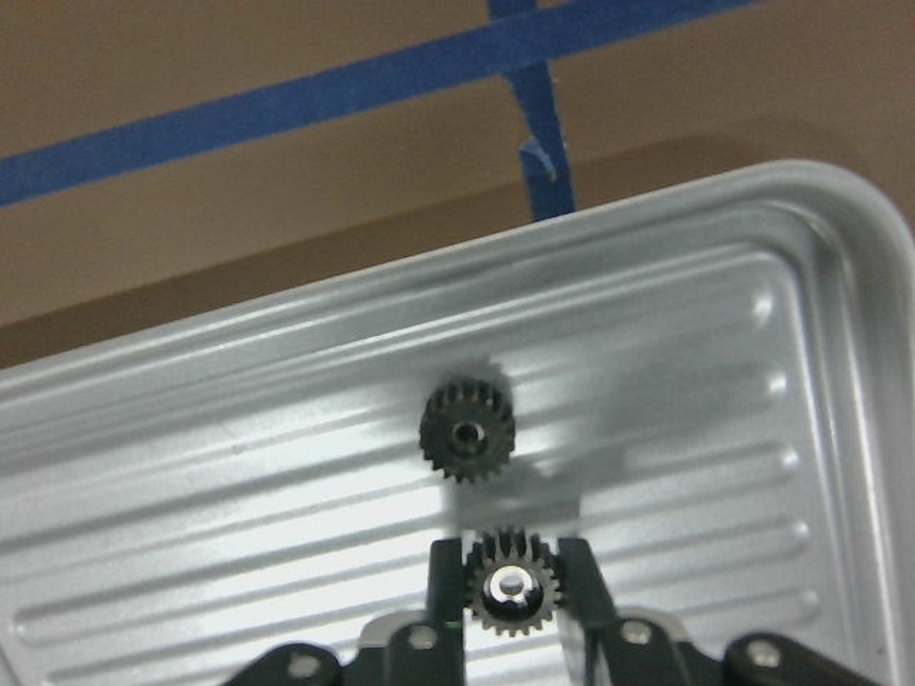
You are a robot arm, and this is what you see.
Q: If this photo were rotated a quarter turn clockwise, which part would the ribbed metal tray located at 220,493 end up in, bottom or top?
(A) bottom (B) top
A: (B) top
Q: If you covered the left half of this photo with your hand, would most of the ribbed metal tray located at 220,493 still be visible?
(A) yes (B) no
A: (B) no
